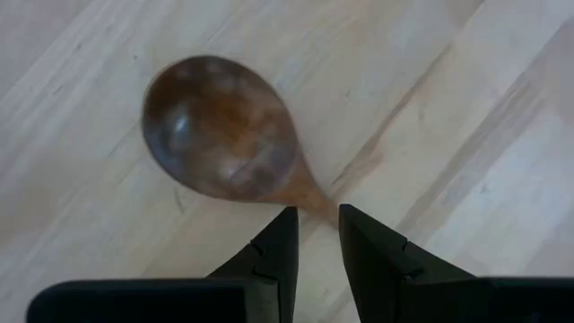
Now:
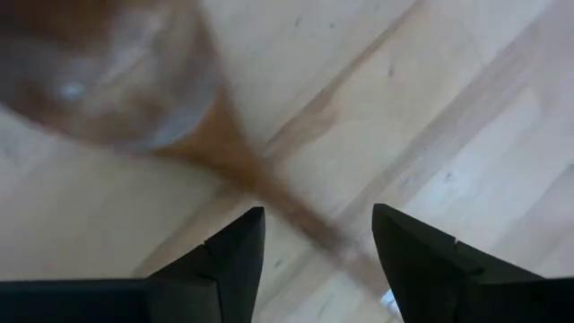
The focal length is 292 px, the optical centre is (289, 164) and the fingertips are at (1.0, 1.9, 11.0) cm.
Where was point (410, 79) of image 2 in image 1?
[437, 119]
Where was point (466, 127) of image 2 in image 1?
[493, 147]
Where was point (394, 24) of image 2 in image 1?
[417, 83]
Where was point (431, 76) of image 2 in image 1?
[455, 113]
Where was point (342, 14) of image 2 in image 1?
[377, 84]
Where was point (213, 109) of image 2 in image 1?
[296, 167]
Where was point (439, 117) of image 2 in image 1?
[468, 143]
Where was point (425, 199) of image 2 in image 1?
[466, 211]
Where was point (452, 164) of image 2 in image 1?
[486, 179]
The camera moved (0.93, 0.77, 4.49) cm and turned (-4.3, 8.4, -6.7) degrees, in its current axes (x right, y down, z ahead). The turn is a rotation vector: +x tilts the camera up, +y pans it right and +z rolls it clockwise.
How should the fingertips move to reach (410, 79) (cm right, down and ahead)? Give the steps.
Same point in image 1: (437, 119)
Lens distortion: small
Corrected for the turn = (437, 119) rotated by (4.3, -8.4, 6.7) degrees = (393, 114)
Disparity in y = 114 - 79 = 35 px
Pixels from centre = 114 - 164 = -50 px
Depth = (focal length × move down - pixels from centre × move ahead) / disparity = (292 × 0.77 - (-50) × 4.49) / 35 = (224.84 - (-224.5)) / 35 = 449.34 / 35 = 12.8 cm
Right of the camera = (x - centre x) × depth / focal length = (410 - 289) × 12.8 / 292 = 5.3 cm
Down from the camera = (y - centre y) × depth / focal length = (79 - 164) × 12.8 / 292 = -3.7 cm
Offset = (right, down, depth) - fingertips = (5.3, -3.7, 12.8) - (1.0, 1.9, 11.0) = (4.3, -5.6, 1.8) cm
Between the fingers? no
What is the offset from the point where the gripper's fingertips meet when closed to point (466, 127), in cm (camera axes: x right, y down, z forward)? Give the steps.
Same point in image 1: (493, 147)
Lens distortion: small
Corrected for the turn = (493, 147) rotated by (4.3, -8.4, 6.7) degrees = (437, 147)
Disparity in x = 437 - 466 = -29 px
Pixels from centre = 437 - 289 = 148 px
Depth = (focal length × move right - pixels from centre × move ahead) / disparity = (292 × 0.93 - 148 × 4.49) / (-29) = (271.56 - 664.52) / (-29) = -392.96 / (-29) = 13.6 cm
Right of the camera ≈ 8.4 cm
Down from the camera ≈ -1.7 cm
Offset = (right, down, depth) - fingertips = (8.4, -1.7, 13.6) - (1.0, 1.9, 11.0) = (7.4, -3.6, 2.6) cm
Between the fingers? no
